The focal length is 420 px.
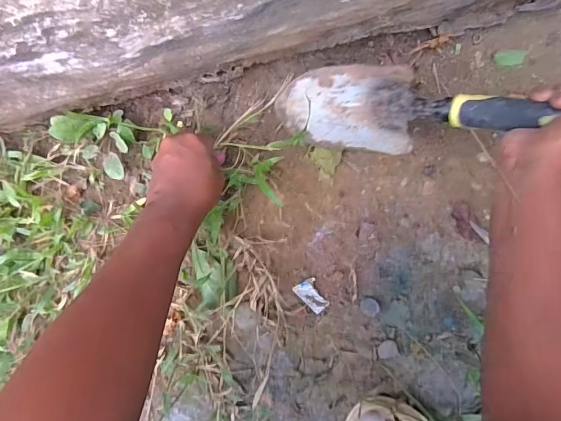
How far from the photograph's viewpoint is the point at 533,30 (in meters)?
0.447

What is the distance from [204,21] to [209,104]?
0.126m

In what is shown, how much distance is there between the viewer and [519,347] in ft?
0.851

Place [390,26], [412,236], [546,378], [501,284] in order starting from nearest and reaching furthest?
[546,378]
[501,284]
[390,26]
[412,236]

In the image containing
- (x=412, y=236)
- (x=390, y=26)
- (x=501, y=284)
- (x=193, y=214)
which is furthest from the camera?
(x=412, y=236)

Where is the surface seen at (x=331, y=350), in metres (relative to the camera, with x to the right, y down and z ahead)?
(0.054, 0.148, 0.441)

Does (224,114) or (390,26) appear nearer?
(390,26)

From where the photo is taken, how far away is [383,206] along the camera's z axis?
444 mm

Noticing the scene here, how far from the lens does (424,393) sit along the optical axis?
437 millimetres

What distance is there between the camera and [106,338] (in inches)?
9.12

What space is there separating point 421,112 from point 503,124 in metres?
0.068

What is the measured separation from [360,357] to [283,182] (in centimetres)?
20.4

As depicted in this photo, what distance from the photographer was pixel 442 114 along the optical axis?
0.347 metres

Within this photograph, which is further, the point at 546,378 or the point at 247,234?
the point at 247,234

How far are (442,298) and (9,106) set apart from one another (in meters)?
0.464

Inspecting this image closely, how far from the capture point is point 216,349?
1.485ft

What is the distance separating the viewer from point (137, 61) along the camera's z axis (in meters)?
0.366

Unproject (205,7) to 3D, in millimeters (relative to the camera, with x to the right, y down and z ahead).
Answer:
(-60, -163, 335)

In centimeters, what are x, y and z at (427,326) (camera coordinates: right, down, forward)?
(15.4, 12.2, 43.4)

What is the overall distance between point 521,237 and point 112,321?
25.8cm

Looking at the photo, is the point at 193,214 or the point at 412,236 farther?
the point at 412,236

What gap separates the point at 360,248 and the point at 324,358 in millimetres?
123

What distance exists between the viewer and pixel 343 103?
412 mm
